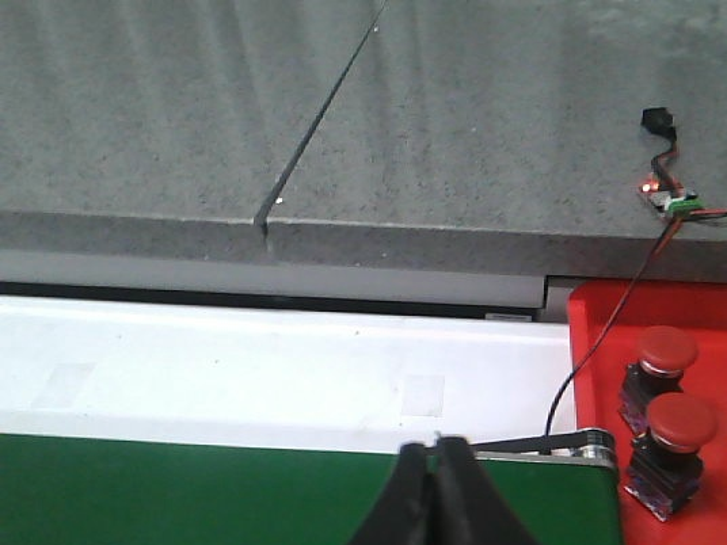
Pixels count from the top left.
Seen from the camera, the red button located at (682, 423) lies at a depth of 37 centimetres.
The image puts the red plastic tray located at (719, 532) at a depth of 40 centimetres.
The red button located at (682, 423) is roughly 4 centimetres across.
